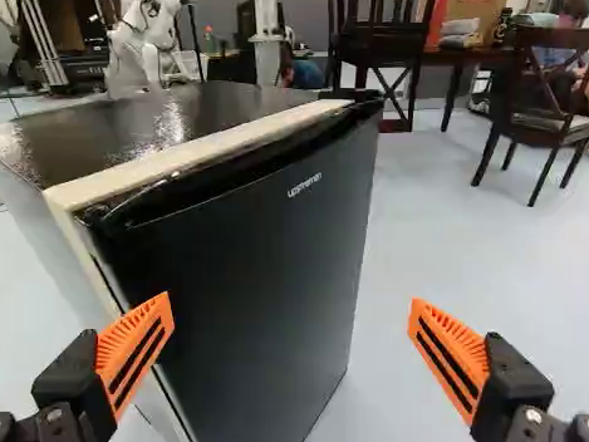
How far does the camera sit from the spot at (248, 305)? -> approximately 0.37 metres
need distance the door seen at (256, 286) to the spot at (563, 324) -> approximately 1.28 metres
what depth is the door seen at (256, 286) at -> approximately 0.37 metres
